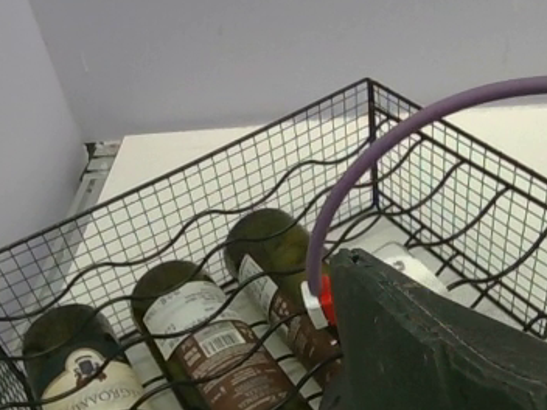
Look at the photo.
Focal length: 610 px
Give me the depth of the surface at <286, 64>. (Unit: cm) 71.0 cm
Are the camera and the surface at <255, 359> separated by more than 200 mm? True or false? true
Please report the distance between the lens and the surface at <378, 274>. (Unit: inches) 4.9 in
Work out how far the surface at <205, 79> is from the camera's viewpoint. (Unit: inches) 28.7 in
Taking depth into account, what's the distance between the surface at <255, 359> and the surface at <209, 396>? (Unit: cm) 4.0 cm
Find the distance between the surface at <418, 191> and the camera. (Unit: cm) 63.4 cm
